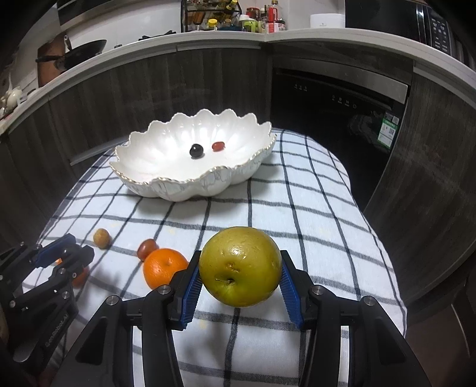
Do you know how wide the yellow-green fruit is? Something like 4.3 cm.
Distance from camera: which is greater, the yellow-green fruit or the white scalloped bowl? The white scalloped bowl lies farther out.
